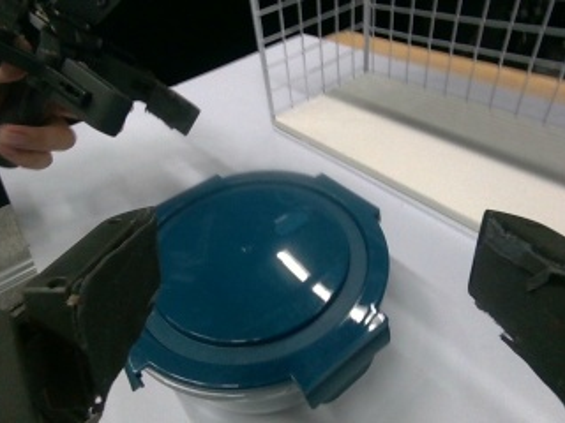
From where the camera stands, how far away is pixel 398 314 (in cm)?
24.5

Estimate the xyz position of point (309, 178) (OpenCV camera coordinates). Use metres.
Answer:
(0.017, -0.020, 0.242)

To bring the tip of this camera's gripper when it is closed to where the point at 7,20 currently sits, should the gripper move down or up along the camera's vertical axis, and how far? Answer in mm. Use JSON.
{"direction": "up", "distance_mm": 116}

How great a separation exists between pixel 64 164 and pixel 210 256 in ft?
1.039

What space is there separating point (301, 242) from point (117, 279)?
13.6 cm

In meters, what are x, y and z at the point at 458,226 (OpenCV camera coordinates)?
(0.132, 0.011, 0.290)

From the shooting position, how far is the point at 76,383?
2.56 inches

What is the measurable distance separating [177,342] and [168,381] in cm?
1.7

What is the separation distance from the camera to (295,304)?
17.6 cm

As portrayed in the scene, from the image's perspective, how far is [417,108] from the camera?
40.3cm

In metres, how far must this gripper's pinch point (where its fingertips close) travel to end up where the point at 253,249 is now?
0.094

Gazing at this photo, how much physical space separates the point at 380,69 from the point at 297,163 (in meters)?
0.200

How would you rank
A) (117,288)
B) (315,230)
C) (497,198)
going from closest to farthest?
(117,288) < (315,230) < (497,198)

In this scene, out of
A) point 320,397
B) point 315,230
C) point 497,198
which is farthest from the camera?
point 497,198

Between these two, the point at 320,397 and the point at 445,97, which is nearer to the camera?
the point at 320,397

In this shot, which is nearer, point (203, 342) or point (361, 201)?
point (203, 342)

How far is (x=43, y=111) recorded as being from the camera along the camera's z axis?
0.268 meters

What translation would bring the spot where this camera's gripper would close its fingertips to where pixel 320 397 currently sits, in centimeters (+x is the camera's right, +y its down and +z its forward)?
(0.8, 6.6, 4.0)

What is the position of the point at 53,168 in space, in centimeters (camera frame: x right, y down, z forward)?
(-25.9, -4.9, 42.7)

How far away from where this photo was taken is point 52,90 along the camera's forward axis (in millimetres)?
205

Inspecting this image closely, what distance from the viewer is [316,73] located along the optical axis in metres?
0.531

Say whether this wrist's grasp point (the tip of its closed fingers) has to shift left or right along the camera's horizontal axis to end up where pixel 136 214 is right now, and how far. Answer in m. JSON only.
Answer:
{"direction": "left", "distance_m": 0.041}

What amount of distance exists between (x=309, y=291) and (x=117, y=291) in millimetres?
117

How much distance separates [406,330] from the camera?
9.32 inches

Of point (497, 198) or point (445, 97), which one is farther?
point (445, 97)

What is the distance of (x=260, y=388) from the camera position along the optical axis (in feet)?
0.493

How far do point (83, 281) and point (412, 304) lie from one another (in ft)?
0.737
